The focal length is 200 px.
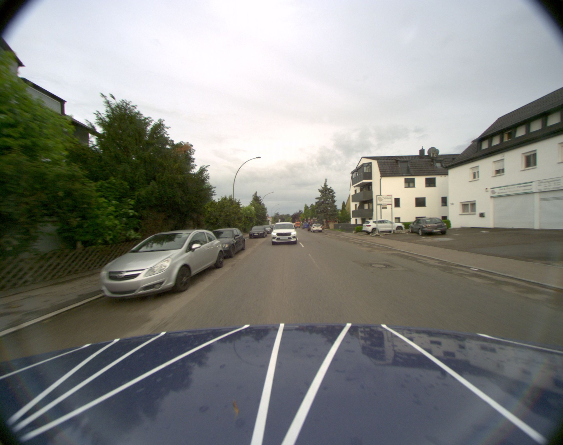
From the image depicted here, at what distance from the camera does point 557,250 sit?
27.9 ft

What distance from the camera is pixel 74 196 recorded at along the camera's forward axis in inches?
227

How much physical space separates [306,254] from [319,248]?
111 inches

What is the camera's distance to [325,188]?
160 ft

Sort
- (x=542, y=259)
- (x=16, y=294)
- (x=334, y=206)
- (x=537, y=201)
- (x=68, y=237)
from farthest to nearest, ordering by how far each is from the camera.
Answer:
(x=334, y=206)
(x=537, y=201)
(x=542, y=259)
(x=68, y=237)
(x=16, y=294)

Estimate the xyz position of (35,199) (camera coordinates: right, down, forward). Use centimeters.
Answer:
(-659, -68, 527)

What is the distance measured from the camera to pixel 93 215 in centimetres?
695

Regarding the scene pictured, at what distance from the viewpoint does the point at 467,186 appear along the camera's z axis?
2005 cm

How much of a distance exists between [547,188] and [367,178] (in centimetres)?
1846

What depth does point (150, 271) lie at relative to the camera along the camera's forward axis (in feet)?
13.6

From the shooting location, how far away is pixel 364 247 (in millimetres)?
12920

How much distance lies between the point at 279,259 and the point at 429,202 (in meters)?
29.0

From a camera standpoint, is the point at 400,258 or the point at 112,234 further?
the point at 400,258

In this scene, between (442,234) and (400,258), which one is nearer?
(400,258)

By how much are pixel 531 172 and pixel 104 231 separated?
26745 mm

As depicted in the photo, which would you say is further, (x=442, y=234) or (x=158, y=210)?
(x=442, y=234)

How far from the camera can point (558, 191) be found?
534 inches

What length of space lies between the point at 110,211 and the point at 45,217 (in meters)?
1.84

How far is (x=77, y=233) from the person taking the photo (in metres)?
6.83

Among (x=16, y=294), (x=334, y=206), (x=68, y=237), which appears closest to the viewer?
(x=16, y=294)

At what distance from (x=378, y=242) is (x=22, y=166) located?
1759 cm

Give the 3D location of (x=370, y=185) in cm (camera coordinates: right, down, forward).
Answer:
(1442, -641, 3234)

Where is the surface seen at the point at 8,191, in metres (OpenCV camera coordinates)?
(-6.09, -0.73, 4.40)
